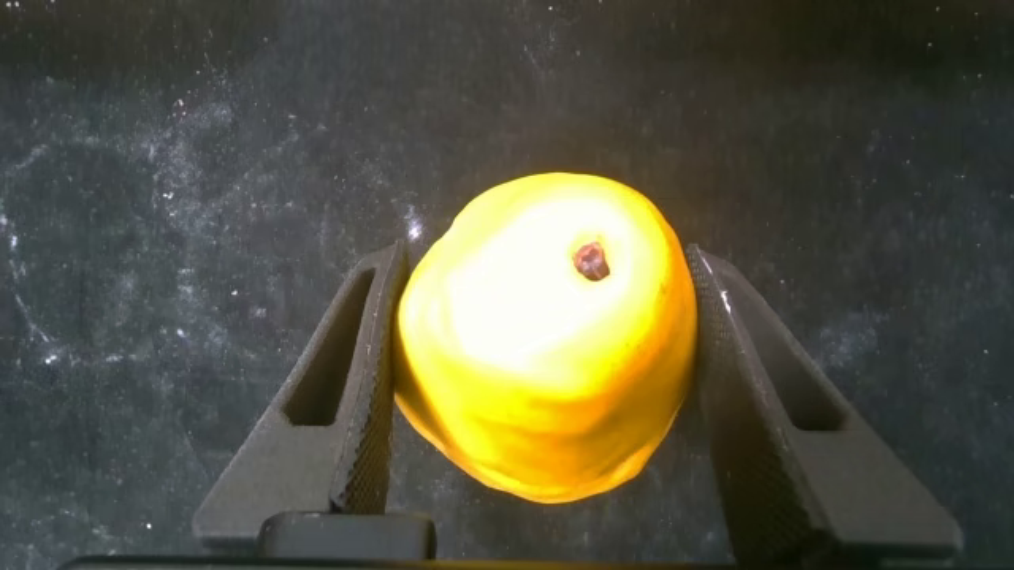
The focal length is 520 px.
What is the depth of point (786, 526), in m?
0.077
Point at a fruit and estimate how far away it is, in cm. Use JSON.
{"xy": [547, 325], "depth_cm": 9.4}
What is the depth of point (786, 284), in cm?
14.0
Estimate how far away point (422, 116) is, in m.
0.146
